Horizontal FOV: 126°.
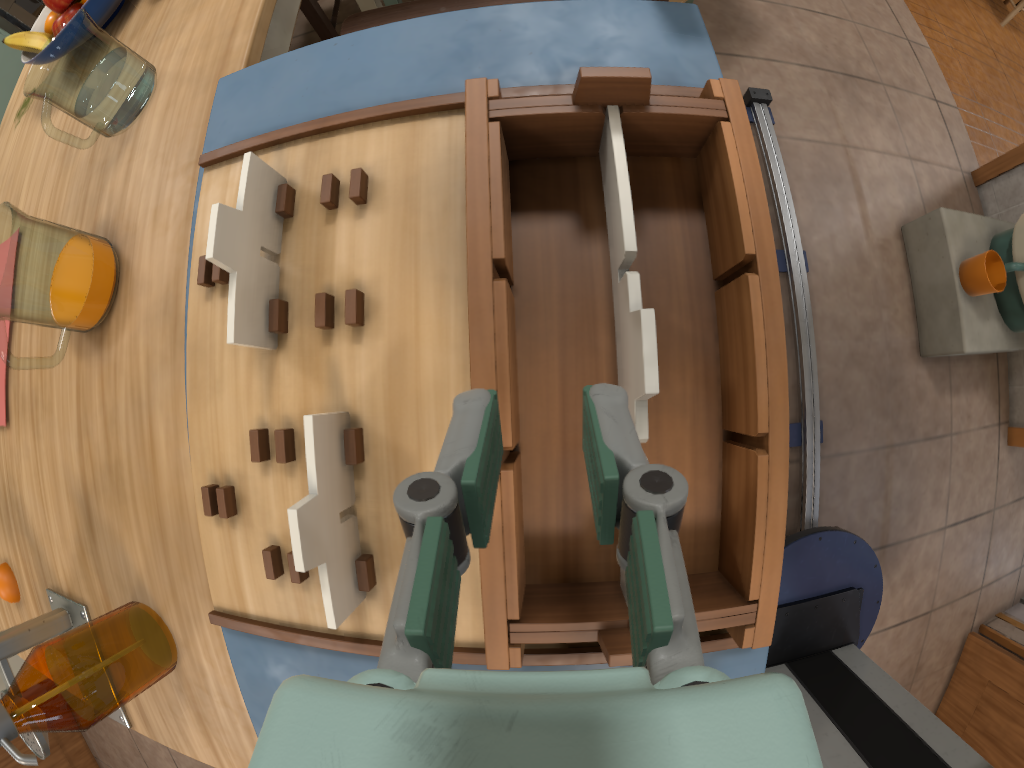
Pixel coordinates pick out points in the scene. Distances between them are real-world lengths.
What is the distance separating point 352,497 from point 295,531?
0.226 ft

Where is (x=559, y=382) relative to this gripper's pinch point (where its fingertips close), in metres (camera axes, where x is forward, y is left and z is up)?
(0.120, -0.017, 0.019)

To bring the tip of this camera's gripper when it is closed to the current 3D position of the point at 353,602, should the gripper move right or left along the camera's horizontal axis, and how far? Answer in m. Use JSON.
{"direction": "left", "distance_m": 0.109}

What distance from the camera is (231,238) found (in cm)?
23.2

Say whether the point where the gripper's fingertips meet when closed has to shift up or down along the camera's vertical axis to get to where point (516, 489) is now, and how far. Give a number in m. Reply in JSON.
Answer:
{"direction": "down", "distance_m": 0.032}

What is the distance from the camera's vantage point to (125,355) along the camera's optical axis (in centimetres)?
36.1

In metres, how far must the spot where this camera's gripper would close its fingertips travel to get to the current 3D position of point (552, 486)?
0.13

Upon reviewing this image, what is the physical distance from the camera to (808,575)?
789 millimetres

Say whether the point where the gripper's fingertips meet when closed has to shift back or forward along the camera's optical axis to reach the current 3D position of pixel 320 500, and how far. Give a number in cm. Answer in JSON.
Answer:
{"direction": "forward", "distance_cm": 10.0}

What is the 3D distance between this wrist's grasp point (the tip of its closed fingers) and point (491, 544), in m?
0.09

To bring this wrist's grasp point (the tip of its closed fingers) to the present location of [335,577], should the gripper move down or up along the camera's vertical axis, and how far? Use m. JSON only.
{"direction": "down", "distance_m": 0.094}

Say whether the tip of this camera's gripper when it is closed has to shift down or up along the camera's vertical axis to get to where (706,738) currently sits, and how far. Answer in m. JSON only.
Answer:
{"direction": "down", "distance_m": 0.022}

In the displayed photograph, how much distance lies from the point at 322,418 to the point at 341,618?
12.1cm

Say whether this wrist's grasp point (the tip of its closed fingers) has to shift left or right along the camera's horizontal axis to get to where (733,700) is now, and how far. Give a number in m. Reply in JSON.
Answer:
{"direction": "right", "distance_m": 0.018}

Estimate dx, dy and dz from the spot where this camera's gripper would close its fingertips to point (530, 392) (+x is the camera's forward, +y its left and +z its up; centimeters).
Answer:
(12.1, -0.2, 1.4)

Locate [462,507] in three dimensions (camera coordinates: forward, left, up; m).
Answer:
(0.116, 0.013, -0.032)

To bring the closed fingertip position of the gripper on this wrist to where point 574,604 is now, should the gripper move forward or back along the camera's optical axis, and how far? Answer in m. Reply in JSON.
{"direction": "forward", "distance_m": 0.088}

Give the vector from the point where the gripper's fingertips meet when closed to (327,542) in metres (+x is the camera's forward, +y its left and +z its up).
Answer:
(0.102, 0.113, -0.071)

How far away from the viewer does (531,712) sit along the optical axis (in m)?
0.04

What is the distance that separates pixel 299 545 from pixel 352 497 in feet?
0.23
